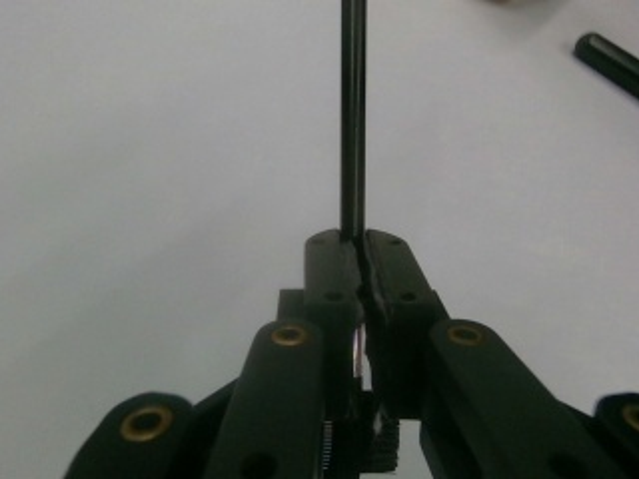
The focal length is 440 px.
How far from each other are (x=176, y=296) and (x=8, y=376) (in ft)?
0.206

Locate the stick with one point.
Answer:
(352, 120)

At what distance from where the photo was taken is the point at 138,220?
0.610 feet

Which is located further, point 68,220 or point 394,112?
point 394,112

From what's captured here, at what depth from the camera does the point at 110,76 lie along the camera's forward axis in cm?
22.0

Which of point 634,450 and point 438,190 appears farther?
point 438,190

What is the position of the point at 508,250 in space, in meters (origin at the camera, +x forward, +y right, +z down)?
(0.212, 0.092, 0.005)

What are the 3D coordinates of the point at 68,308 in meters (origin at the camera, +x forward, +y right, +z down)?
(0.164, -0.097, 0.027)

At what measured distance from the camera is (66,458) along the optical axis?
0.466 ft

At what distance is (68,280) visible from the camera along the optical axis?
0.555 feet

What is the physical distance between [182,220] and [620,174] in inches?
9.56

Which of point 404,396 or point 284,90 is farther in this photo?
point 284,90

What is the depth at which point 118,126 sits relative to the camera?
0.207 meters

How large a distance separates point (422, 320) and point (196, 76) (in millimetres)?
201

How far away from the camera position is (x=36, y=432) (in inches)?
5.66

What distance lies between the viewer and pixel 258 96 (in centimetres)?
23.1

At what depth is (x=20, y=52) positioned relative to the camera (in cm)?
21.7

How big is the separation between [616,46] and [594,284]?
17.5 centimetres
